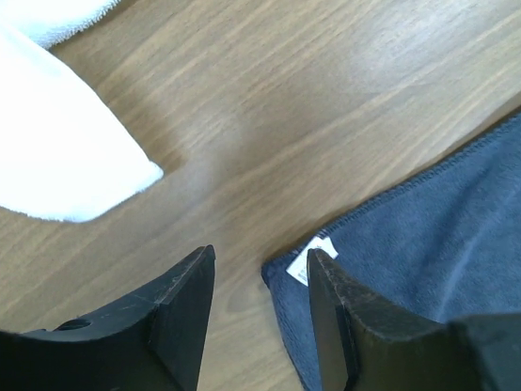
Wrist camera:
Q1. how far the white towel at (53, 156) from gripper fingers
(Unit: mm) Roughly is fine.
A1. 101

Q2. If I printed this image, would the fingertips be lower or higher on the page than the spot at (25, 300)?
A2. higher

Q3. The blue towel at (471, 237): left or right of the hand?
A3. right

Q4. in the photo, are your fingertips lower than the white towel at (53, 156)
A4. yes

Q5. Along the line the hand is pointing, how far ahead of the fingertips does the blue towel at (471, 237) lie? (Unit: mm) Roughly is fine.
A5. 34

